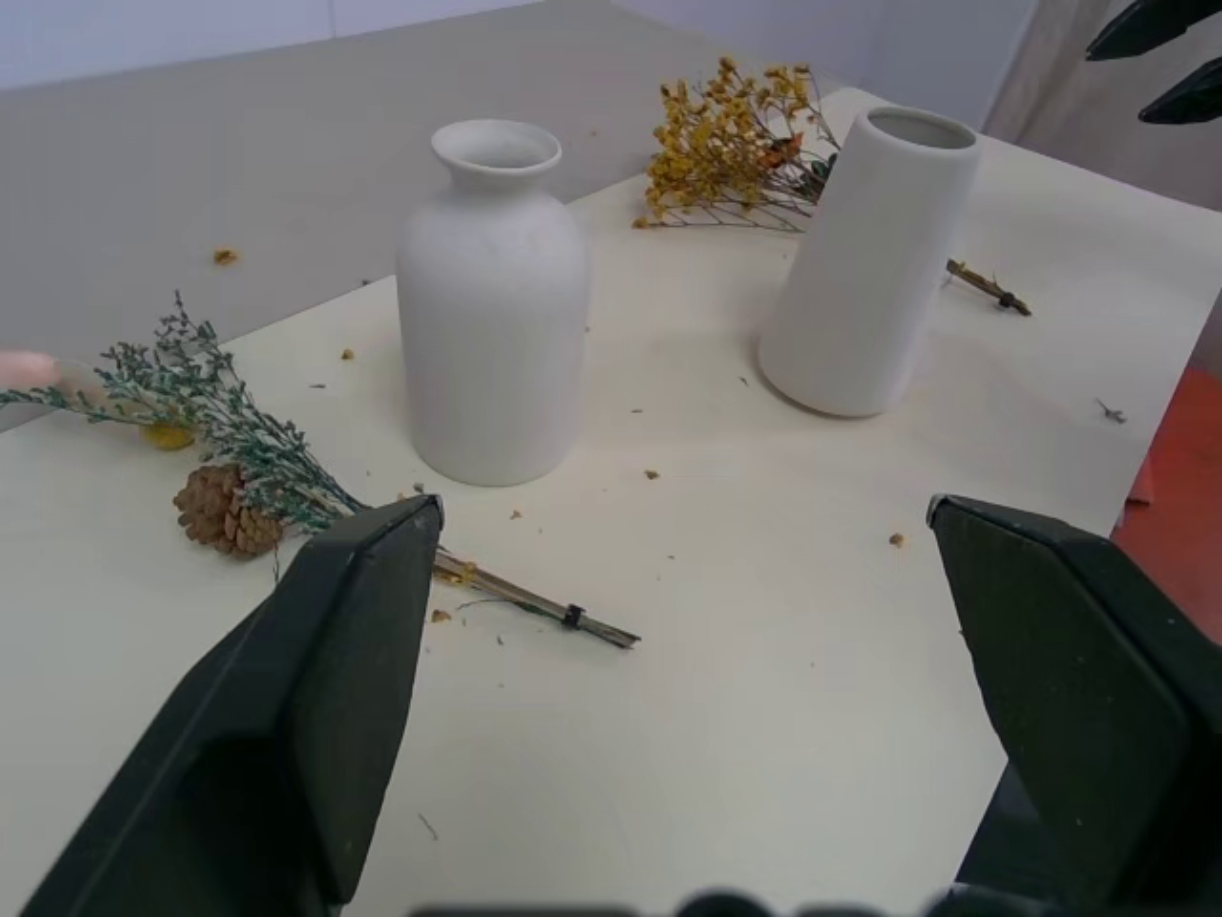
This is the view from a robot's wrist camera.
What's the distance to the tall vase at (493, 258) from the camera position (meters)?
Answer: 0.268 m.
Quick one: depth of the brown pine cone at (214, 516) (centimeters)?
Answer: 27.7 cm.
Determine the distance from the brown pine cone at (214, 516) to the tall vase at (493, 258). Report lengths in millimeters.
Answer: 140 mm.
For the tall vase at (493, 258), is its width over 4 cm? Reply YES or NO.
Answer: YES.
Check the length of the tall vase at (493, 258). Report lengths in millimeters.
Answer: 148 mm.
